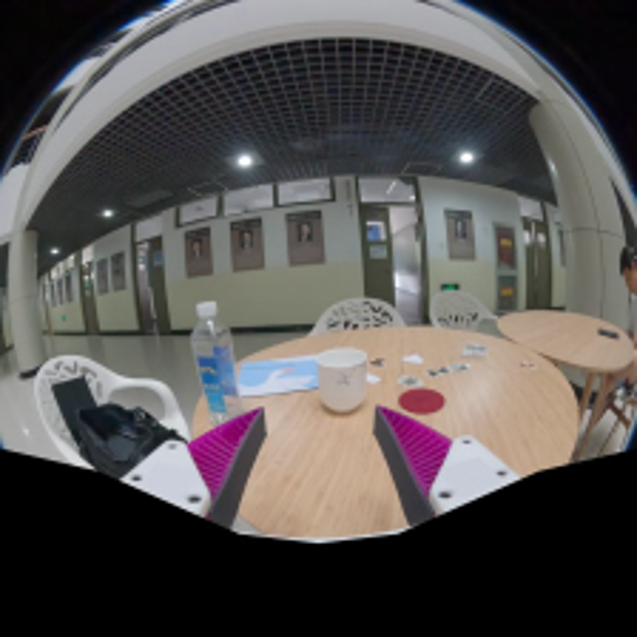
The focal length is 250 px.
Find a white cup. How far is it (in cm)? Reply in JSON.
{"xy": [345, 379], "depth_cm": 39.0}
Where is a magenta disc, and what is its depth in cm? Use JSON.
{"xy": [422, 402], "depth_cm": 41.9}
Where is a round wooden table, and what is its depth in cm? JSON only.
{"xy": [328, 456], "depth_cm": 30.6}
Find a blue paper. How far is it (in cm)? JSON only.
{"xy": [280, 373], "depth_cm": 61.0}
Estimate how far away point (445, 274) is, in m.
3.986
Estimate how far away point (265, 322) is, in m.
4.362
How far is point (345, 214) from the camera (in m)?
3.881
